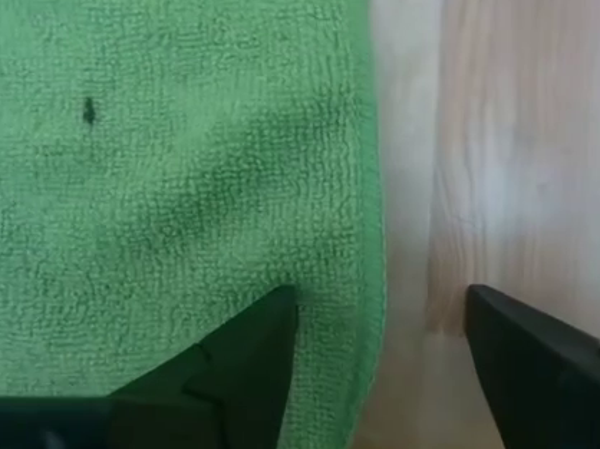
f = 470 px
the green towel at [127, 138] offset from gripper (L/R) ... Left 60 mm.
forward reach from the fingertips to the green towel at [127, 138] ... 12 mm.
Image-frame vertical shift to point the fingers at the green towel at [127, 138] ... Up.
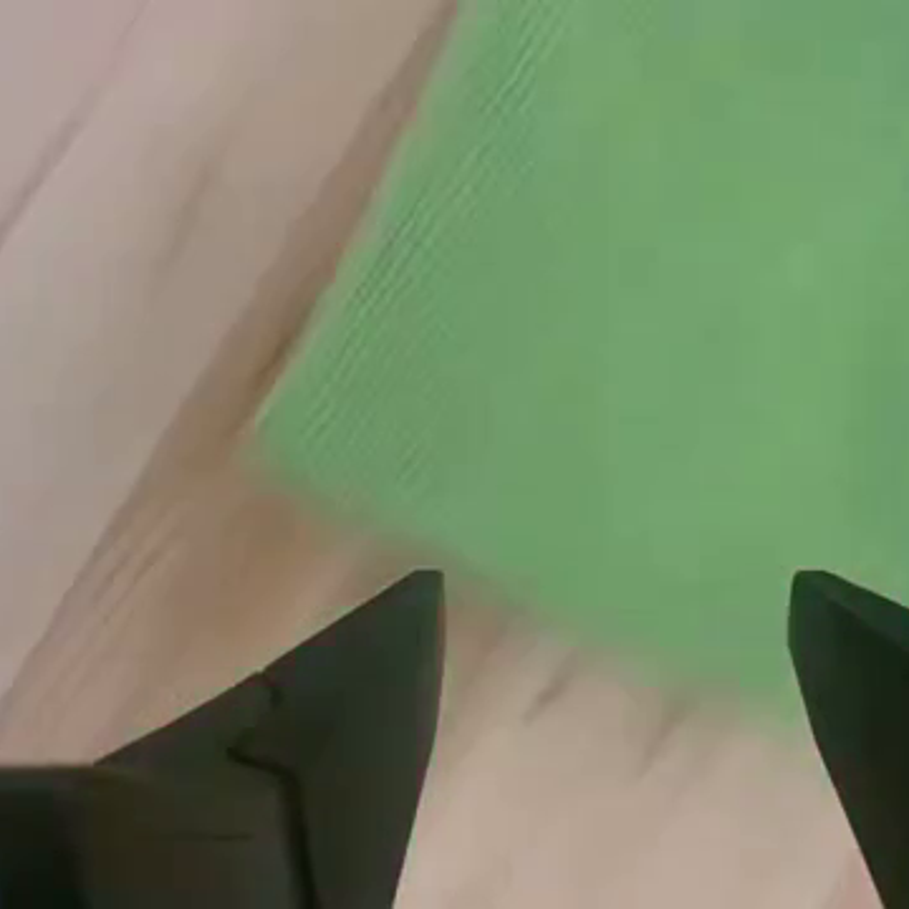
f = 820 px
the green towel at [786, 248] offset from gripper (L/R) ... Right 43 mm.
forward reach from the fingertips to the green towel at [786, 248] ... 91 mm.
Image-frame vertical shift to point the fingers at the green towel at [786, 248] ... Up.
